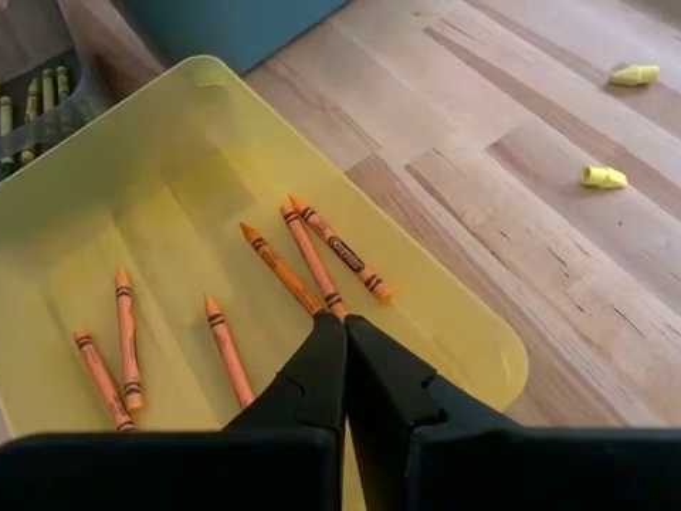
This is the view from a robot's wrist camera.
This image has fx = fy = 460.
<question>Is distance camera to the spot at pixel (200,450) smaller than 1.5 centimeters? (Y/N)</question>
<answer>N.</answer>
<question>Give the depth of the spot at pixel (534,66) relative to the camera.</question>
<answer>It's roughly 32.4 centimeters from the lens.</answer>
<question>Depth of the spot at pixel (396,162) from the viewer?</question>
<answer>Its depth is about 30.2 centimeters.</answer>
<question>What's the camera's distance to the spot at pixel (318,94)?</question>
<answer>It's about 33.6 centimeters away.</answer>
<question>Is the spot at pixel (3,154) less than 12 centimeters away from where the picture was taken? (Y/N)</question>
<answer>N.</answer>
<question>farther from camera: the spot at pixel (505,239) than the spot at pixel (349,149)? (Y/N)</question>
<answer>N.</answer>
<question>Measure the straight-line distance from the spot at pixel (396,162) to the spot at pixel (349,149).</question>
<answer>Straight line: 3.3 centimeters.</answer>
